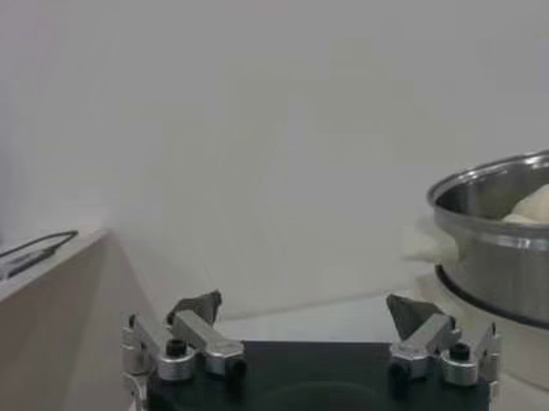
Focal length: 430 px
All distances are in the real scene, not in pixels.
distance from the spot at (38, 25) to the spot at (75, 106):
13.1 centimeters
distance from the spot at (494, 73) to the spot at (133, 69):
54.1 centimeters
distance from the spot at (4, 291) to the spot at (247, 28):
46.6 centimeters
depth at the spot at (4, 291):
47.6 centimeters
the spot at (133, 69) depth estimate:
66.2 centimeters
